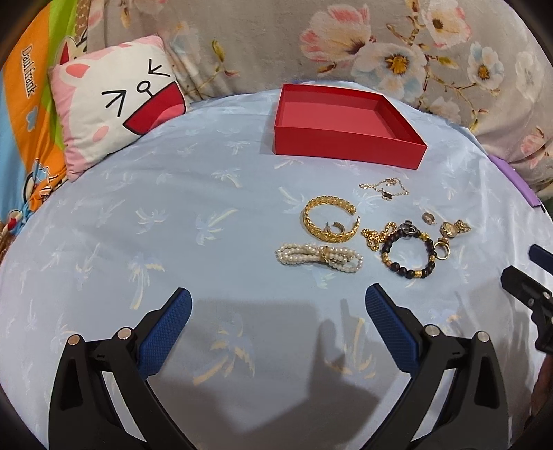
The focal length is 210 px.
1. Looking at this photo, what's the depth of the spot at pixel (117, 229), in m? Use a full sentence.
From the lens, the spot at pixel (117, 229) is about 0.195 metres away.
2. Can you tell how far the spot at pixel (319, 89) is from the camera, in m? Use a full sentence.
The distance from the camera to the spot at pixel (319, 89) is 0.412 metres.
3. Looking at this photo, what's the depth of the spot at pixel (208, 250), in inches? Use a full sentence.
Relative to the camera, the spot at pixel (208, 250) sits at a depth of 7.1 inches.
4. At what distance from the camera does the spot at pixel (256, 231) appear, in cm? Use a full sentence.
The spot at pixel (256, 231) has a depth from the camera of 19.6 centimetres.
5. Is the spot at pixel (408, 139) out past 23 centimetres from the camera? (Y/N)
Y
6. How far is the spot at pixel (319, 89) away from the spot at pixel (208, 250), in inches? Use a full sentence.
The distance separating the spot at pixel (319, 89) and the spot at pixel (208, 250) is roughly 17.3 inches.
